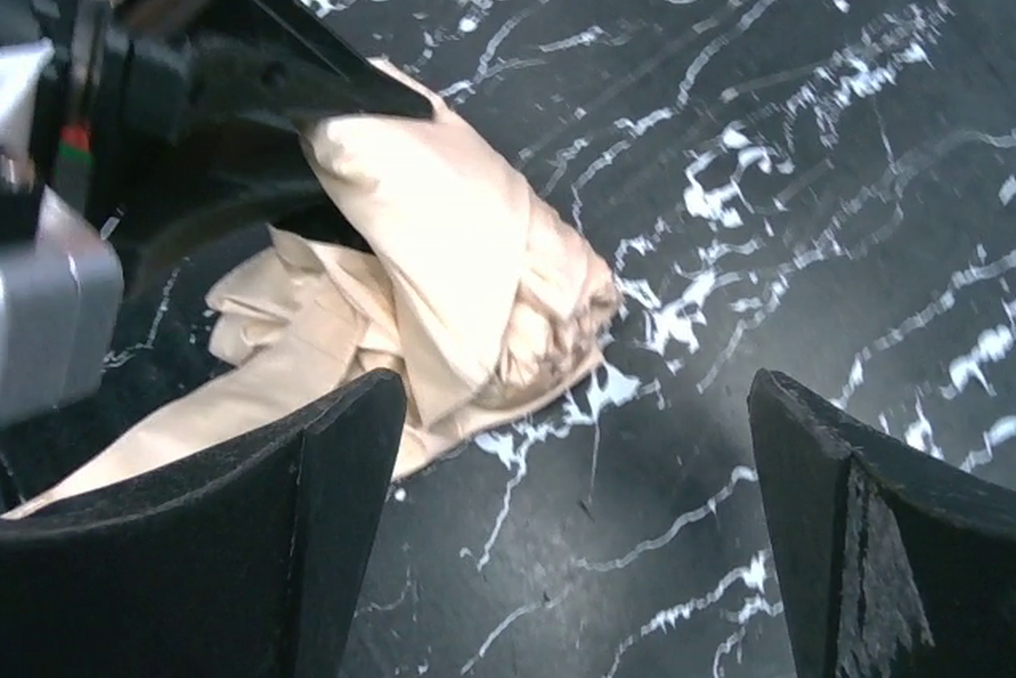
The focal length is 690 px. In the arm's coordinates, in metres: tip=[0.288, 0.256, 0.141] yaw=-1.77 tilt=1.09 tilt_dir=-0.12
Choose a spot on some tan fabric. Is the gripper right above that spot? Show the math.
Tan fabric: at (479, 307)
Going straight down, the gripper lands at: (633, 413)
Gap right in the image ~ -0.044 m
Gap up in the image ~ 0.032 m
Image right, in the arm's axes = (cos(yaw), sin(yaw)) = (cos(-1.77), sin(-1.77)) = (-0.198, -0.980)
Image up, in the arm's axes = (-sin(yaw), cos(yaw)) = (0.980, -0.198)
Move = gap right * image right + gap up * image up = -0.044 * (-0.198, -0.980) + 0.032 * (0.980, -0.198) = (0.040, 0.037) m
New position = tip + move = (0.288, 0.256) + (0.040, 0.037) = (0.328, 0.293) m
Distance to move = sqrt(0.040**2 + 0.037**2) = 0.054 m
Lined up (within 0.02 m)? 0.054 >= 0.02, so no
